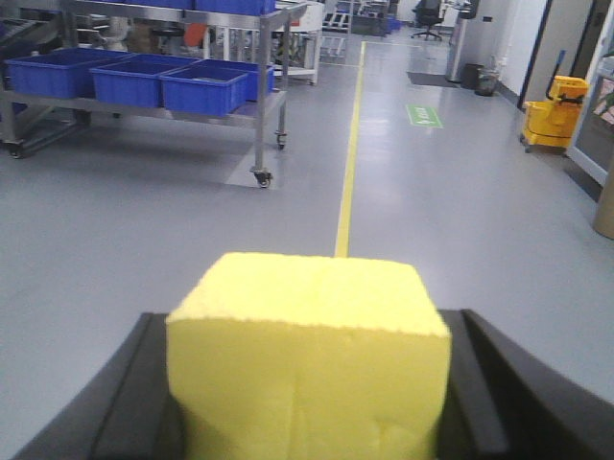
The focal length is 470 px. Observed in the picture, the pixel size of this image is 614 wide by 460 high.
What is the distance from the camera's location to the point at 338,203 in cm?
249.0

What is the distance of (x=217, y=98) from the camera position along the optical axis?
2.335 metres

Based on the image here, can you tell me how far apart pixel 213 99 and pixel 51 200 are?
902mm

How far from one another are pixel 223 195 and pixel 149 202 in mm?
362

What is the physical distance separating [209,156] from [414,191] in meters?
1.252

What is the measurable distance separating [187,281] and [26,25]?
2063 mm

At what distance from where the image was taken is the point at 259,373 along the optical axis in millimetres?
80

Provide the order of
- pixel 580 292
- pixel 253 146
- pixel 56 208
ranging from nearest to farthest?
pixel 580 292 < pixel 56 208 < pixel 253 146

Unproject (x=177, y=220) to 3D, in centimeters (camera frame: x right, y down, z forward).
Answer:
(-61.1, 3.4, 218.2)

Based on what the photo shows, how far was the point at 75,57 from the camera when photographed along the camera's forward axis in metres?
2.779

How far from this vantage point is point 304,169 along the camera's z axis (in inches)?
113.09

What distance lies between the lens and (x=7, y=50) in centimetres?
254.6

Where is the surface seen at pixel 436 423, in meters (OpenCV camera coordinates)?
(0.022, 0.037, 0.085)

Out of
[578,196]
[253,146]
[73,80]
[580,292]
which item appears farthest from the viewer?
[253,146]

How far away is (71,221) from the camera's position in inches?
82.59

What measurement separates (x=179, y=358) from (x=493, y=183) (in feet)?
9.993

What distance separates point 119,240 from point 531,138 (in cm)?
289.1

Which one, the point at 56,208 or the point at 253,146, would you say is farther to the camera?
the point at 253,146

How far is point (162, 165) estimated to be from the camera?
9.011ft

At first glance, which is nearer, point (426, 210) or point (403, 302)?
point (403, 302)

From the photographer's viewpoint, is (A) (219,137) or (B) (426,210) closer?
(B) (426,210)

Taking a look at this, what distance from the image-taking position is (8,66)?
244.3 centimetres

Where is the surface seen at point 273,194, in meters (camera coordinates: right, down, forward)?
(-0.198, -0.104, 2.518)
